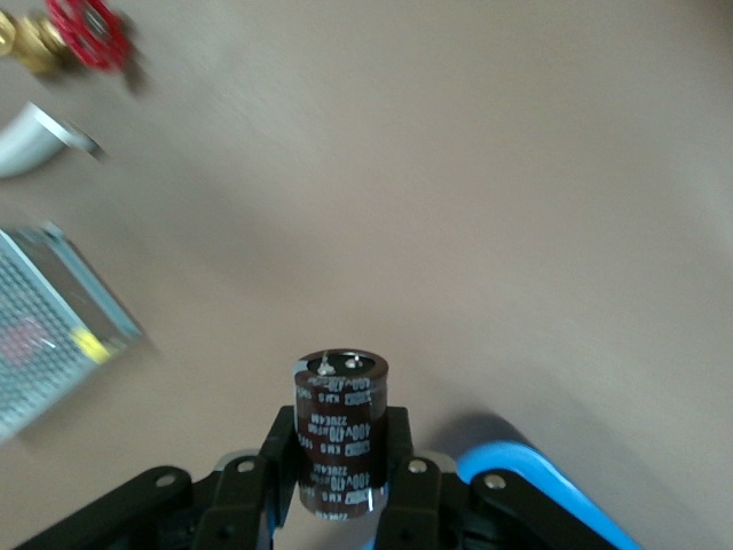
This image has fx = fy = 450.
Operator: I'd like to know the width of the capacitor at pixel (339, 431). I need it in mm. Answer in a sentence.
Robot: The physical width of the capacitor at pixel (339, 431) comes out to 28 mm.
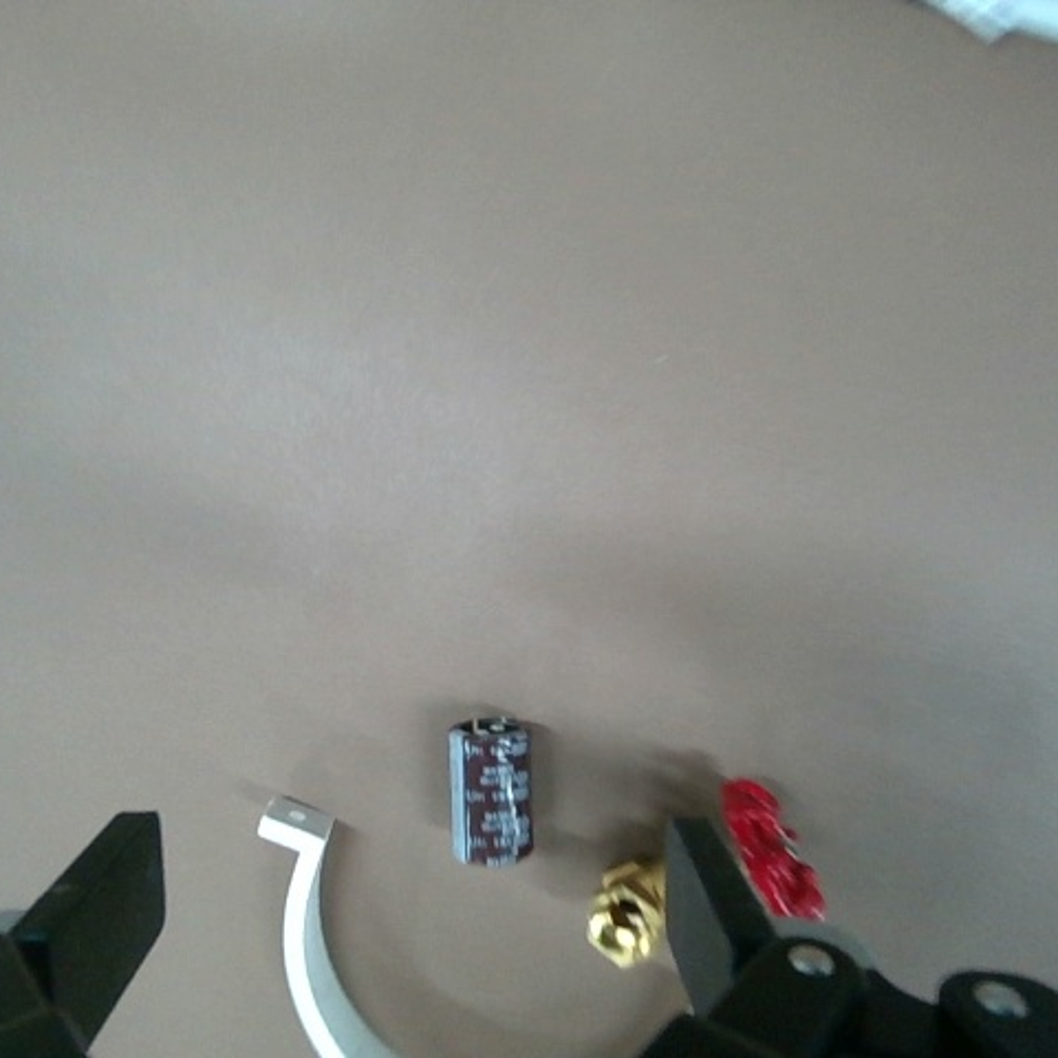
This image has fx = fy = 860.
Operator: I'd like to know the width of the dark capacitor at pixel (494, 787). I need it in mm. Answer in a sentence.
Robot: The physical width of the dark capacitor at pixel (494, 787) comes out to 29 mm.
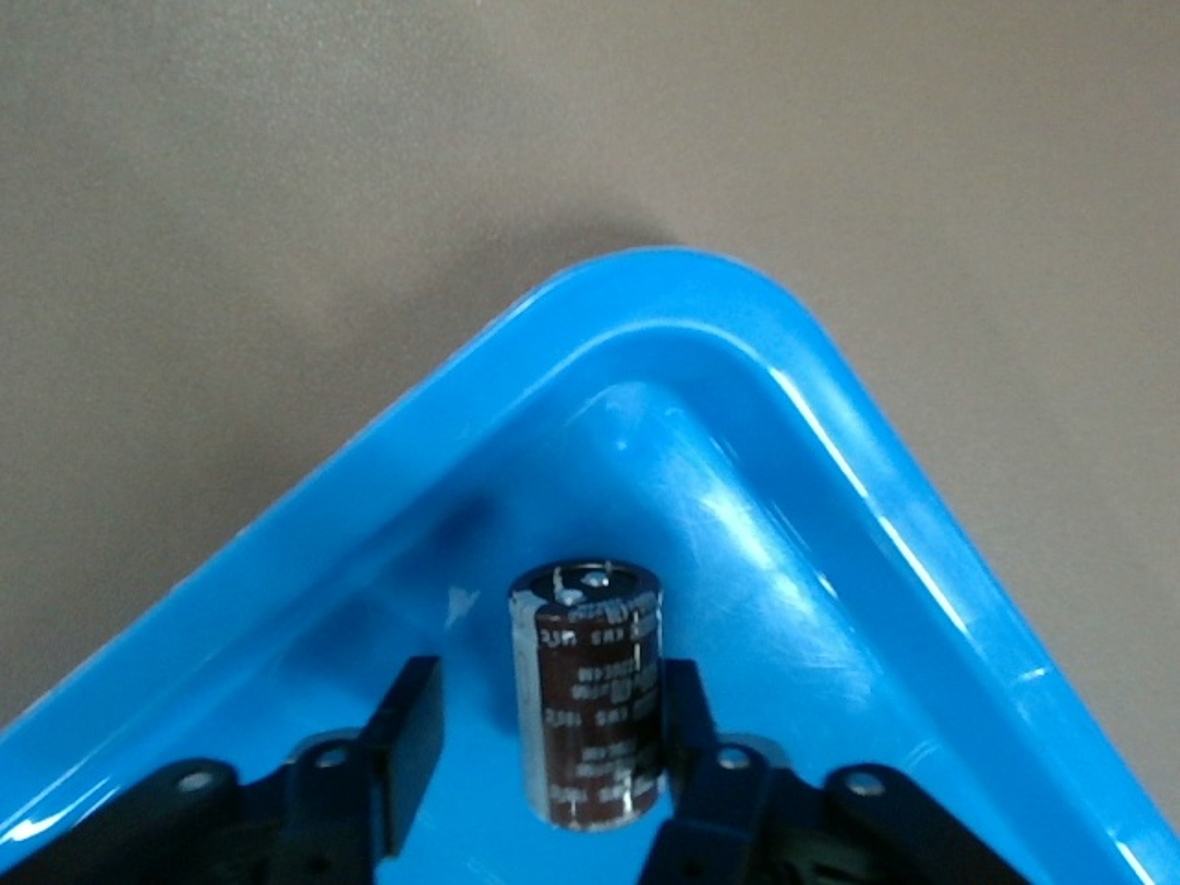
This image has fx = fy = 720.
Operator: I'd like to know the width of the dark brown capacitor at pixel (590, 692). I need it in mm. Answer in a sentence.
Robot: The physical width of the dark brown capacitor at pixel (590, 692) comes out to 27 mm.
